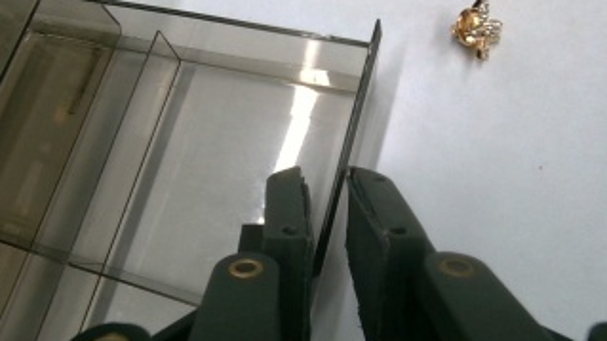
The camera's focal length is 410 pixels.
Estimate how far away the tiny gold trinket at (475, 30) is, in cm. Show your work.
True size ≈ 1.2 cm
Edge pixels: (464, 46), (490, 13)
Apparent size = √((490 − 464)² + (46 − 13)²) = 42 px
Depth = focal length × true size / apparent size = 410 × 1.2 / 42 = 11.7 cm
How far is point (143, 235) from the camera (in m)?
0.113
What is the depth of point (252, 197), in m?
0.112
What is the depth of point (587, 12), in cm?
12.5
